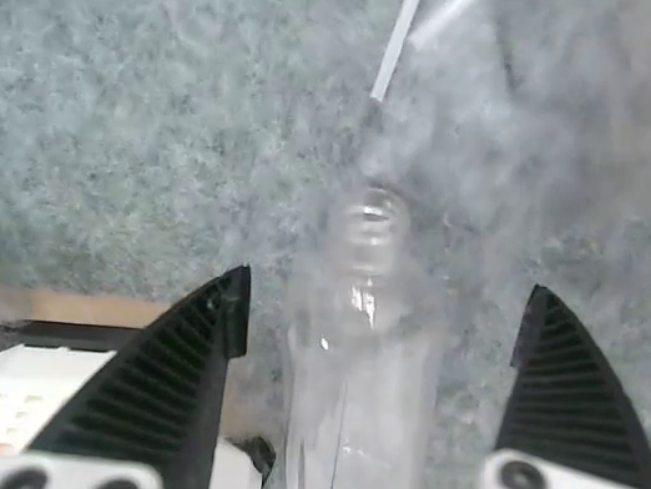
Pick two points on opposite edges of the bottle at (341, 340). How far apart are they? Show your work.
True size ≈ 4.9 cm
Endpoints: (287, 339), (436, 343)
Size in pixels = sqrt((436 - 287)^2 + (343 - 339)^2) = 149 px
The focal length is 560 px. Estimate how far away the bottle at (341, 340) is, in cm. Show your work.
Depth = focal length * true size / size in pixels = 560 * 4.9 / 149 = 18.4 cm
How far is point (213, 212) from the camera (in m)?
0.163
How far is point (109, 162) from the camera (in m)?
0.156
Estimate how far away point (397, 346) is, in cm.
18.2
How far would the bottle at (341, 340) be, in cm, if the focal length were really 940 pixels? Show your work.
Depth = focal length * true size / size in pixels = 940 * 4.9 / 149 = 30.9 cm
